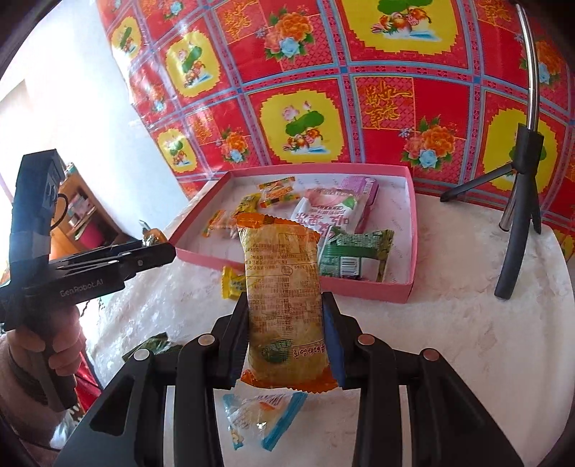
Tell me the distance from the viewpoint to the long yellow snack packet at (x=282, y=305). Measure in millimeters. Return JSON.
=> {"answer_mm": 102}
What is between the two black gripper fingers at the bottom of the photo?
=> A shiny orange-yellow packet
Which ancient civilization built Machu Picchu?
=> Machu Picchu was built by the Inca.
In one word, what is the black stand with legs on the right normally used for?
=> Support
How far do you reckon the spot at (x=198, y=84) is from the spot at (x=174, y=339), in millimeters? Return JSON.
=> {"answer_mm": 351}
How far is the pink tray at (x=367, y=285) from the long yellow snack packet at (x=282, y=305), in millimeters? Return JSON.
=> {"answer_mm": 82}
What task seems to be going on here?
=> Putting packets into a tray
